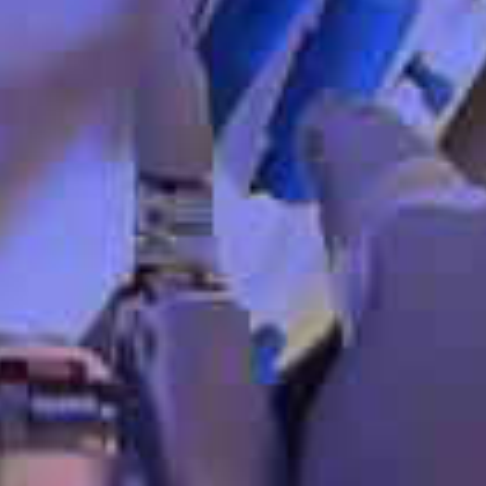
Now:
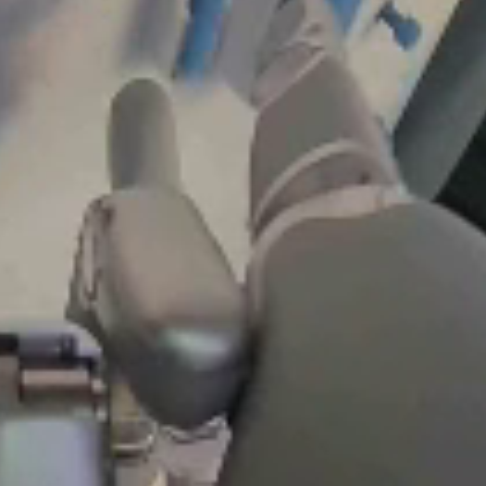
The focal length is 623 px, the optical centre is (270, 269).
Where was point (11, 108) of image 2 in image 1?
out of view
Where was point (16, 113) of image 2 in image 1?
out of view
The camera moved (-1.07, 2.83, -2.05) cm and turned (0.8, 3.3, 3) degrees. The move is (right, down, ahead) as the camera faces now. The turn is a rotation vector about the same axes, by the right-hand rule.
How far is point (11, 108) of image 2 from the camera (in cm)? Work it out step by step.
In image 1: out of view, so can't triangulate
Depth ≈ 14.0 cm
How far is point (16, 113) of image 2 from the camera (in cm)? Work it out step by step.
In image 1: out of view, so can't triangulate
Depth ≈ 14.3 cm
